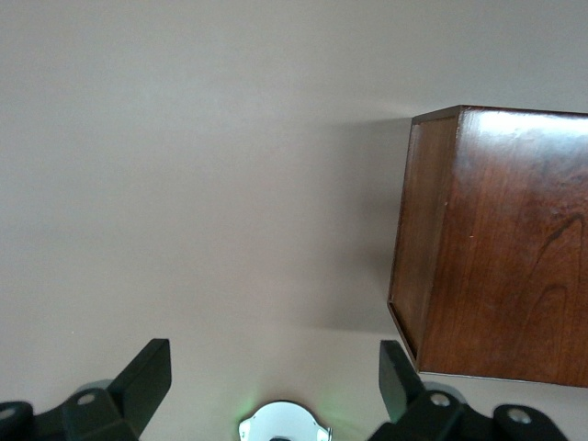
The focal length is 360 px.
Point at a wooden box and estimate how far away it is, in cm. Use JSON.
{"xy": [489, 285], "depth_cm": 44.3}
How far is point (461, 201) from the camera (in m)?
0.422
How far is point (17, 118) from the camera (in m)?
0.639
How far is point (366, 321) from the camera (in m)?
0.691
